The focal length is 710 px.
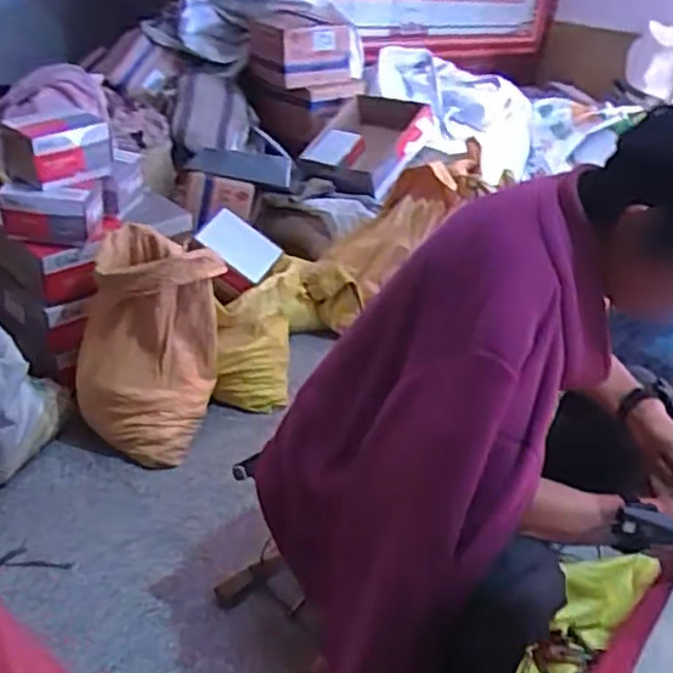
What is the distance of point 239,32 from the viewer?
8.191 ft

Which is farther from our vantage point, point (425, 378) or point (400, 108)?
point (400, 108)

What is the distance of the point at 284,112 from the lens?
254.1 cm

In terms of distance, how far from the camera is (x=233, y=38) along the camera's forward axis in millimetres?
2515

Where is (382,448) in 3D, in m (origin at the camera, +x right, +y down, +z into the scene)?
(0.058, 0.142, 0.900)

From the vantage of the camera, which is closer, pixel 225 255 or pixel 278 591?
pixel 278 591

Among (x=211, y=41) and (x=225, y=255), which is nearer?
(x=225, y=255)

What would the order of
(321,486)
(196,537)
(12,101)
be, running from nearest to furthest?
(321,486) → (196,537) → (12,101)

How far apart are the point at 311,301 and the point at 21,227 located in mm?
804

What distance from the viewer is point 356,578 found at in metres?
0.883

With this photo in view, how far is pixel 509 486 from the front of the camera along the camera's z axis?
762mm

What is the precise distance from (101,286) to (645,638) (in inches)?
50.38

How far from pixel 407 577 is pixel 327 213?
60.35 inches

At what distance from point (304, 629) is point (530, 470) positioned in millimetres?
621

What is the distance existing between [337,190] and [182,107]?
2.152 feet

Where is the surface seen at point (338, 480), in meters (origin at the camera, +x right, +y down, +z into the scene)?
(0.002, 0.194, 0.957)

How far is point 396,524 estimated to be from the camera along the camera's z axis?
33.61 inches

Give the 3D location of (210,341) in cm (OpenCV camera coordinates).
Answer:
(-28.1, 1.2, 158.8)

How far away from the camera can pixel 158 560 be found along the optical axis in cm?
132.9

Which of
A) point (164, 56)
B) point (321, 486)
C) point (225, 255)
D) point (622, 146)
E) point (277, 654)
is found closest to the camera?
point (622, 146)

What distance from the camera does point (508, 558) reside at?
2.510 feet

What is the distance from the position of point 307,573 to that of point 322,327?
45.48 inches

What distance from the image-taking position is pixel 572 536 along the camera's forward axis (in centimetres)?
78.6
